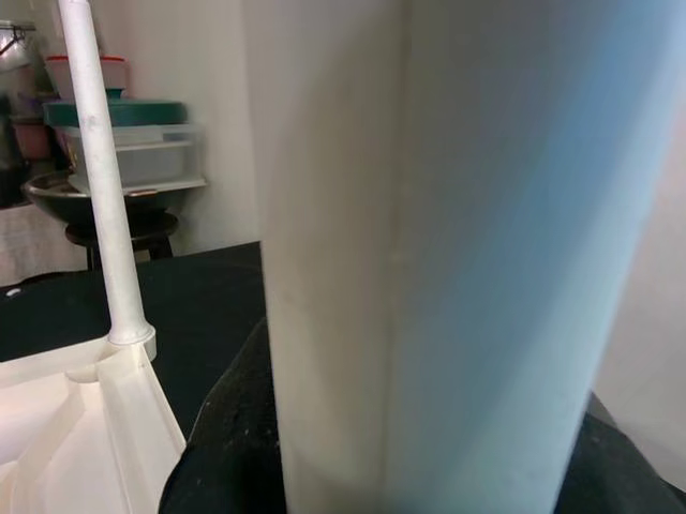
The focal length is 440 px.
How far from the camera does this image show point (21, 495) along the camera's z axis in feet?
1.07

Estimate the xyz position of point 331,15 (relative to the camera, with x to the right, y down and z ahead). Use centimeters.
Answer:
(-0.2, -2.7, 4.9)

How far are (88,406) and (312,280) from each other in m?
0.47

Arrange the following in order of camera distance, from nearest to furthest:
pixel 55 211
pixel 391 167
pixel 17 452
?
pixel 391 167
pixel 17 452
pixel 55 211

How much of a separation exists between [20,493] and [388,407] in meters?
0.40

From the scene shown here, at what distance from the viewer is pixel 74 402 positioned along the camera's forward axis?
42.6cm

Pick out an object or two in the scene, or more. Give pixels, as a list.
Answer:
- stool [159,227]

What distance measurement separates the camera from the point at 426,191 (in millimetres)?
53

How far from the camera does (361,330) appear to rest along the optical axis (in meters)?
0.06

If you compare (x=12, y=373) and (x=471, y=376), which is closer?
(x=471, y=376)

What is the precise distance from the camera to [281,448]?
0.236ft

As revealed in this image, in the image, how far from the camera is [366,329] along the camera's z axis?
0.208ft

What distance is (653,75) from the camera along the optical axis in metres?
0.05

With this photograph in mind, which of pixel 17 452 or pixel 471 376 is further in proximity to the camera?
pixel 17 452

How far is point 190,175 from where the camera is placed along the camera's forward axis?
1.01 m

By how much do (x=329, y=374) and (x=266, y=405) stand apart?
0.040ft

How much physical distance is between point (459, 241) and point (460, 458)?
0.113 feet

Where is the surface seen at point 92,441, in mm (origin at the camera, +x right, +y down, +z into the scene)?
(-228, 169, 389)
